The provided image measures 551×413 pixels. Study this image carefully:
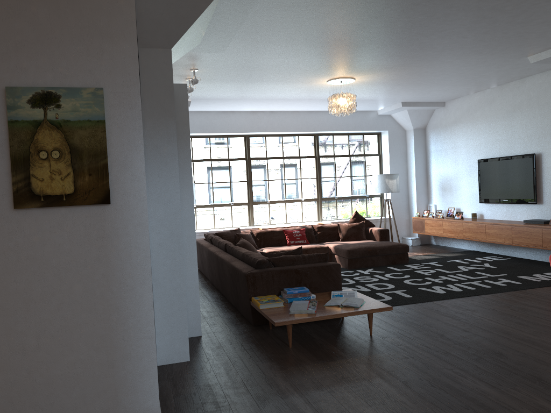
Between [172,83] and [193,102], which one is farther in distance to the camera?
[193,102]

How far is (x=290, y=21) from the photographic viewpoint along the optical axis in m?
4.64

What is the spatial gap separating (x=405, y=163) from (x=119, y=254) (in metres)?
9.09

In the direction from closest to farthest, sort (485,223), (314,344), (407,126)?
(314,344) → (485,223) → (407,126)

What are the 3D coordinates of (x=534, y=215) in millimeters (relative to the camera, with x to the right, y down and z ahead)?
(4231, 154, 7809)

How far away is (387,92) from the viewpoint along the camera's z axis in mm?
8477

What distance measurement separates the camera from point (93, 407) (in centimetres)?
250

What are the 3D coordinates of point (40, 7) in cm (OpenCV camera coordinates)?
(-118, -100, 240)

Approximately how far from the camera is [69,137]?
242cm

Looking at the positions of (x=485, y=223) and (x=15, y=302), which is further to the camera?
(x=485, y=223)

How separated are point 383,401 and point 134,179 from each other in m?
2.03

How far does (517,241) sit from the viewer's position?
758 cm

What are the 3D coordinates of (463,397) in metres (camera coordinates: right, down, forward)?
(1.18, 1.20, 3.00)

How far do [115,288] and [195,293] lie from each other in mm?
2089

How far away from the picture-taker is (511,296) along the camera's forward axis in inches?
217

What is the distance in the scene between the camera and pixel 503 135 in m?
8.34

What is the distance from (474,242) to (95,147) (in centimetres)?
832

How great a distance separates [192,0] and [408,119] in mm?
7496

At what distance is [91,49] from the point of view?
2468mm

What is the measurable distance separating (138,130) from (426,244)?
29.3ft

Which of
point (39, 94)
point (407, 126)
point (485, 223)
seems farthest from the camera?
point (407, 126)

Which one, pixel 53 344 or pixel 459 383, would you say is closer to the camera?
pixel 53 344

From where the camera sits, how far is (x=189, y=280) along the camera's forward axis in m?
4.55
